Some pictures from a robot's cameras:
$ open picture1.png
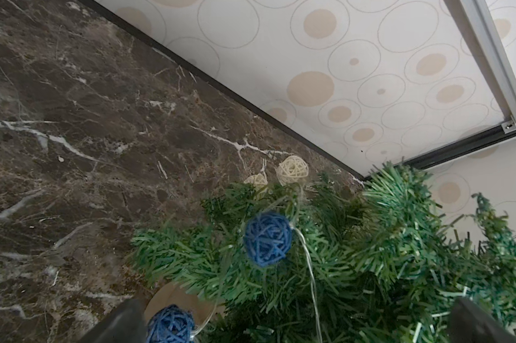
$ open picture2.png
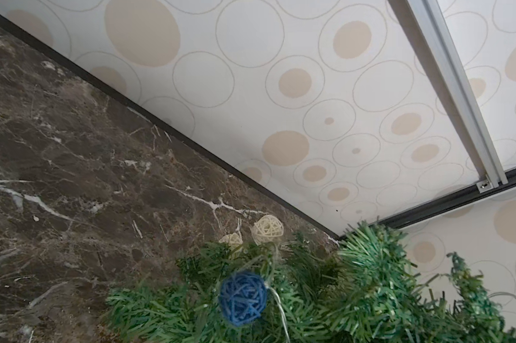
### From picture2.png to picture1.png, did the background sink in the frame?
no

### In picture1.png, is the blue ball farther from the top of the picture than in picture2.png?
no

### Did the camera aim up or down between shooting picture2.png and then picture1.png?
down

